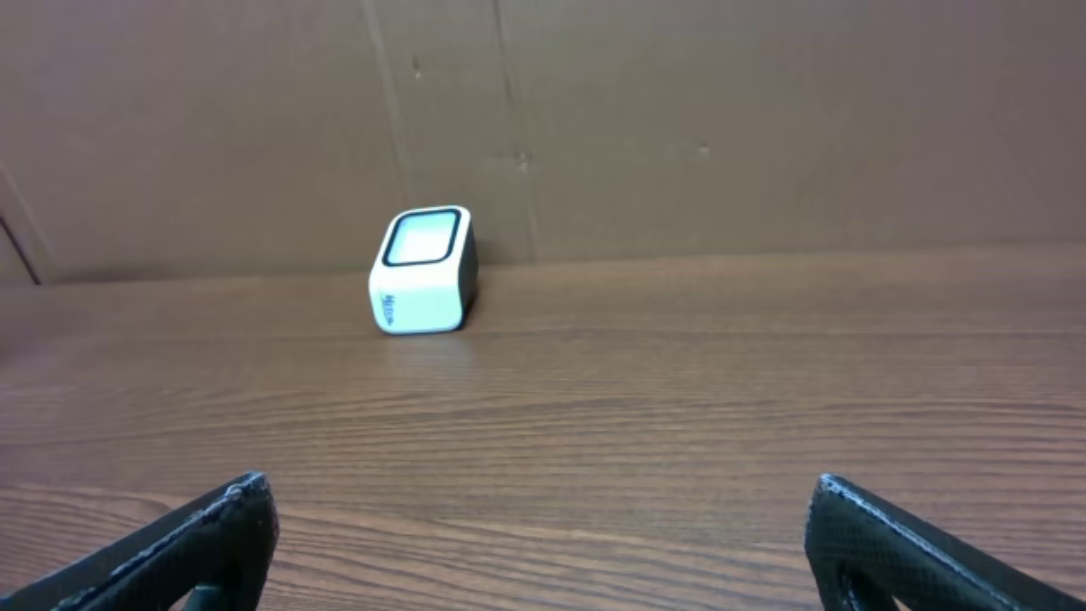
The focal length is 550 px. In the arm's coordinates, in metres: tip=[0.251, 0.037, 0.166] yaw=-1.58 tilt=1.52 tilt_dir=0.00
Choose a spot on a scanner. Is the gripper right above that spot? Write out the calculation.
Scanner: pixel (421, 269)
Going straight down, the gripper lands: below the picture
Offset right in the picture ≈ -0.131 m
Offset up in the picture ≈ 0.411 m
Picture right, in the arm's axes = (cos(yaw), sin(yaw)) = (cos(-1.58), sin(-1.58)) = (-0.009, -1.000)
Picture up, in the arm's axes = (-sin(yaw), cos(yaw)) = (1.000, -0.009)
Move = offset right × picture right + offset up × picture up = -0.131 × (-0.009, -1.000) + 0.411 × (1.000, -0.009) = (0.412, 0.127) m
New position = tip + move = (0.251, 0.037) + (0.412, 0.127) = (0.663, 0.164) m
Length of the move = √(0.412² + 0.127²) = 0.431 m
Lined up (within 0.02 m)? 0.431 ≥ 0.02, so no
